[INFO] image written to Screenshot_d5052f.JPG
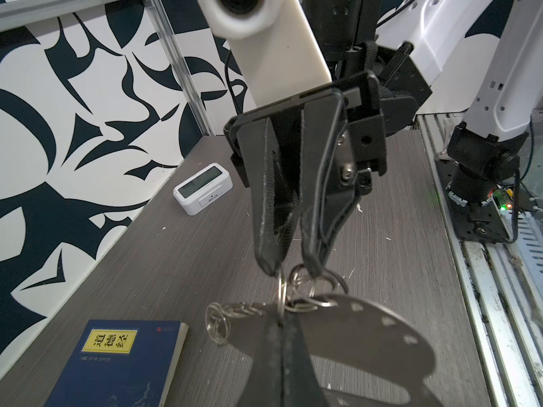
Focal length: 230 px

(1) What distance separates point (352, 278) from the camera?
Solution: 0.385 meters
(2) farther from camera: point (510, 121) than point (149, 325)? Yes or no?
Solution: no
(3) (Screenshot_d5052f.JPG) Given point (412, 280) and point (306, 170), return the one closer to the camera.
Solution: point (306, 170)
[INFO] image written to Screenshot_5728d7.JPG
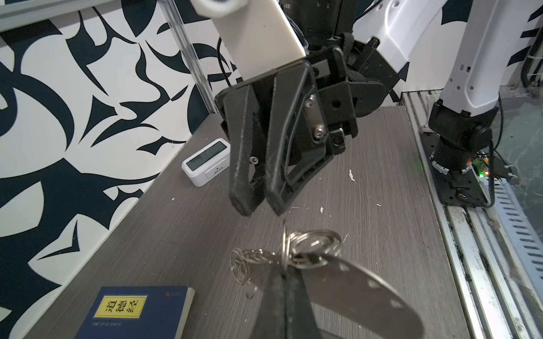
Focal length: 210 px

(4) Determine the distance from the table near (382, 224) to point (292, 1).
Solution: 0.372 meters
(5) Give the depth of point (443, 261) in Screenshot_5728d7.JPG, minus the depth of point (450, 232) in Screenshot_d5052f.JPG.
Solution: -0.069 meters
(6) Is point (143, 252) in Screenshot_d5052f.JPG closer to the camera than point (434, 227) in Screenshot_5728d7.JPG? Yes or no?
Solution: no
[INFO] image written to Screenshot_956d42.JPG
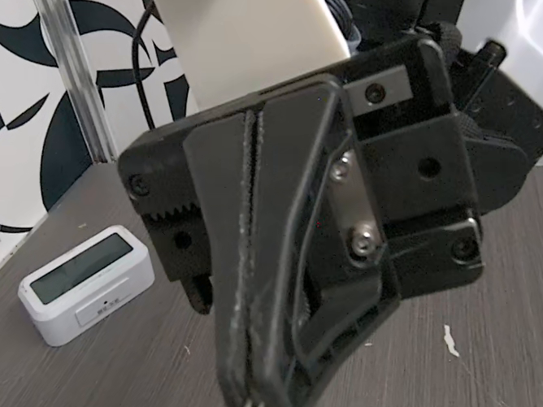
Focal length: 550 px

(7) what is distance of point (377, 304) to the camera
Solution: 0.153 meters
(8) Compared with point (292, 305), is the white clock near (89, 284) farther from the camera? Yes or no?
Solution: yes
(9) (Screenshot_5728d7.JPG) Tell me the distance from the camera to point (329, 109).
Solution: 0.149 meters
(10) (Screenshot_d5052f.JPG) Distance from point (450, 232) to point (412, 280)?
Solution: 0.120 meters
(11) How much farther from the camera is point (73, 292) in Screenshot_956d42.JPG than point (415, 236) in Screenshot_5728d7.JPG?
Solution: 0.202 meters
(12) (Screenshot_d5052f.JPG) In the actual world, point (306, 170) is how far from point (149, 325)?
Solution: 0.409 meters
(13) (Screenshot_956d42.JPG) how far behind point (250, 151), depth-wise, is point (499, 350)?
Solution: 0.344 meters
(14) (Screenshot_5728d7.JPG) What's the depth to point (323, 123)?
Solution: 0.139 meters
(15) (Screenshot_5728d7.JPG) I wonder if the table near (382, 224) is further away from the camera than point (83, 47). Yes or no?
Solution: no
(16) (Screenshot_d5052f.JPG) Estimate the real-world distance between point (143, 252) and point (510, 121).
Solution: 0.689 meters
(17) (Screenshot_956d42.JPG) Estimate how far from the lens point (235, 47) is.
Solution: 0.160 meters
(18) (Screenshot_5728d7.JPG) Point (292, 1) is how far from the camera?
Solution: 0.172 meters
